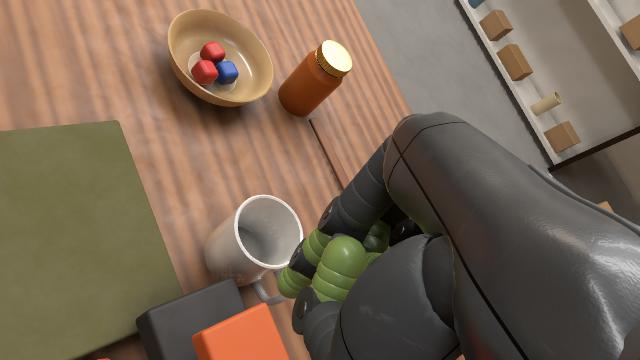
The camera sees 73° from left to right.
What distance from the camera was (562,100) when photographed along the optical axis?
3377 mm

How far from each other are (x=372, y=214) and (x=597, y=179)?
13.846 ft

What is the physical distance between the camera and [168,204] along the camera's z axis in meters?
0.552

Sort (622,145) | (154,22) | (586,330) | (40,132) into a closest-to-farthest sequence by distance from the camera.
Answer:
(586,330), (40,132), (154,22), (622,145)

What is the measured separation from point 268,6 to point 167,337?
25.19 inches

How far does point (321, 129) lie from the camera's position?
29.88 inches

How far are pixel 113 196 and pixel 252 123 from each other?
257 millimetres

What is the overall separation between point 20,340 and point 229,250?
206mm

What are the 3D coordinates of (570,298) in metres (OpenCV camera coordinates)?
(0.040, 0.019, 0.069)

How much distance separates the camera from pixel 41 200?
0.449 metres

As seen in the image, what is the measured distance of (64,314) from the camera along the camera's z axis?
1.375 ft

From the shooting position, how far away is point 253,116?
0.694 meters

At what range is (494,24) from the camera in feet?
10.914

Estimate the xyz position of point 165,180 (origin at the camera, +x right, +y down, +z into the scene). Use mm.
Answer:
(-201, 1, 563)

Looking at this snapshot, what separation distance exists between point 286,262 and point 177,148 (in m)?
0.230

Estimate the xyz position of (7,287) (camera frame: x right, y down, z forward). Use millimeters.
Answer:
(-291, 100, 403)

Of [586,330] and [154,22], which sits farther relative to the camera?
[154,22]

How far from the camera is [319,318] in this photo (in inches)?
5.55

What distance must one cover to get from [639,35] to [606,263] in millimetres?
3401

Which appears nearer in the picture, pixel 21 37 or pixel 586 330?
pixel 586 330

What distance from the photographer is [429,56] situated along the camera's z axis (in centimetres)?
288.2

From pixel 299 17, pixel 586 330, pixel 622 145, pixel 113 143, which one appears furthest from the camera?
pixel 622 145
